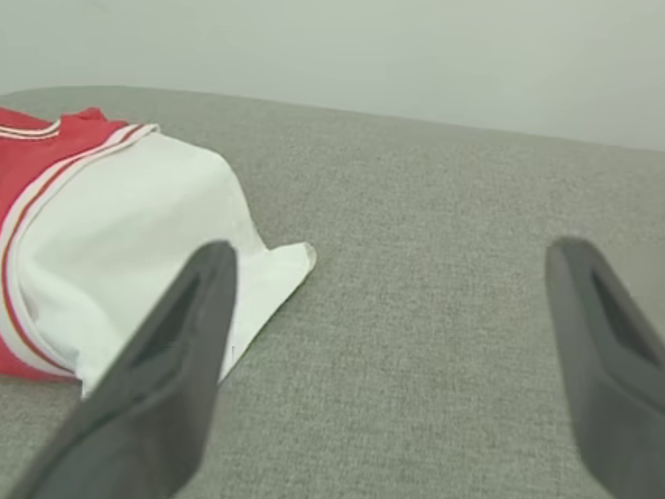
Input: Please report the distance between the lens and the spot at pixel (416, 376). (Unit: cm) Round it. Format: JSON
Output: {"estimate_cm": 27}
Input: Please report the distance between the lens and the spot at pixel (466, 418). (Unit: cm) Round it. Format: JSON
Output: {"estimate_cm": 25}
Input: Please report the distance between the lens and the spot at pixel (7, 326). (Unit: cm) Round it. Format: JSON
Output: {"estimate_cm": 25}
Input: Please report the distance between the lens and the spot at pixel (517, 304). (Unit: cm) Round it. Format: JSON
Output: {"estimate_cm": 30}
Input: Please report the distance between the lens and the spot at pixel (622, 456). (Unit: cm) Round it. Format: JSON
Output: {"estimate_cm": 8}
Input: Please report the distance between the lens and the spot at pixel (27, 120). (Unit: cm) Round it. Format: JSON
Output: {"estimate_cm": 37}
